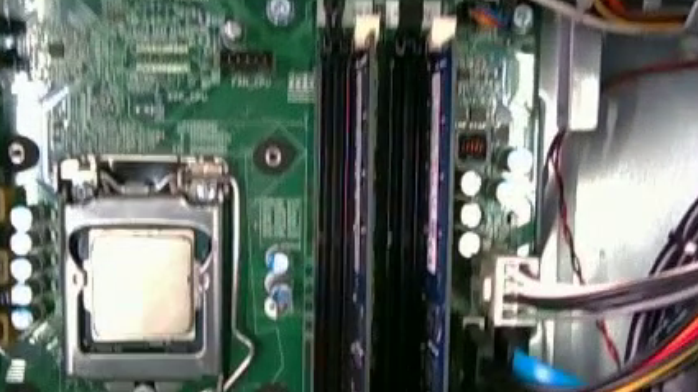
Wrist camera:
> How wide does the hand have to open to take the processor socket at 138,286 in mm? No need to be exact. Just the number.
31
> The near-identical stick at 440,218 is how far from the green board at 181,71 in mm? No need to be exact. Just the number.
87
